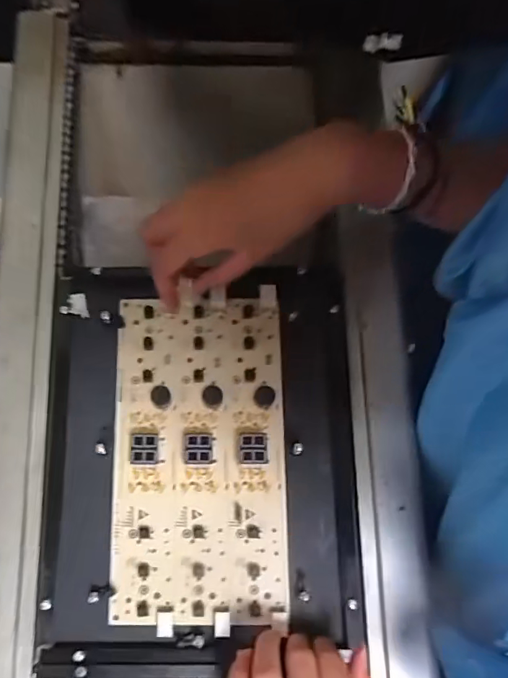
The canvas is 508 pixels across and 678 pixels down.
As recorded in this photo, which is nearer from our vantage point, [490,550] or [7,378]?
[490,550]

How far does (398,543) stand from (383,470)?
5.5 centimetres

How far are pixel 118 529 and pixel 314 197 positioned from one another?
26.5cm

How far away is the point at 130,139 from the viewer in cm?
68.9

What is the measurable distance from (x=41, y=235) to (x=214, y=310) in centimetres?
16.3

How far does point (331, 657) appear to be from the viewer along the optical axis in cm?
26.6

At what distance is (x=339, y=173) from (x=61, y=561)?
320 mm

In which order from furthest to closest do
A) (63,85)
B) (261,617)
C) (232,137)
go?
1. (232,137)
2. (63,85)
3. (261,617)

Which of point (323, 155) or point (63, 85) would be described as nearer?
point (323, 155)

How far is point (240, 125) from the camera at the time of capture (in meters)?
0.68

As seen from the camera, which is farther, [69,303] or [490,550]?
[69,303]

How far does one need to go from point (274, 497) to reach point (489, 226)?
0.24 m

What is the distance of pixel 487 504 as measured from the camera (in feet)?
0.97

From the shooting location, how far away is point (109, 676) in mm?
283

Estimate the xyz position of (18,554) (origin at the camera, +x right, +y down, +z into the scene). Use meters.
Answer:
(-0.172, 0.156, 0.312)

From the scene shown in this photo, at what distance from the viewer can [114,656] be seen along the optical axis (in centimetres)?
28.8

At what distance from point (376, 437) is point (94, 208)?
1.317ft

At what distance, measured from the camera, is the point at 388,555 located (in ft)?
1.12

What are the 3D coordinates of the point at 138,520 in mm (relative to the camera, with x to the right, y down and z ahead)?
(-88, 138, 339)

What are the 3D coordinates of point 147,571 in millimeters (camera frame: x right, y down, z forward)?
(-77, 168, 318)

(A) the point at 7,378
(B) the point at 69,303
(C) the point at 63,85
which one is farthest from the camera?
(C) the point at 63,85

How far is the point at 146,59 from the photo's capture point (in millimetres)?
643

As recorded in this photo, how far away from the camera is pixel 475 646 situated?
272 mm
